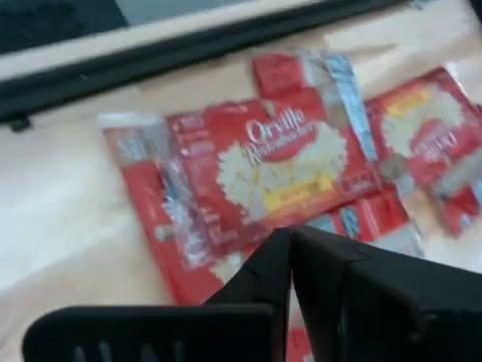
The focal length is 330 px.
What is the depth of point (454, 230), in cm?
33.0
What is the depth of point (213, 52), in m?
0.261
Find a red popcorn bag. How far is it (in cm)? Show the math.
Location: (431, 129)
Edge pixels: (393, 89), (453, 166)
Span in pixels = √((453 - 393)² + (166 - 89)²) = 98 px
True span ≈ 9.9 cm
Depth = focal length × true span / span in pixels = 330 × 9.9 / 98 = 33.3 cm
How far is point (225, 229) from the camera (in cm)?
22.3
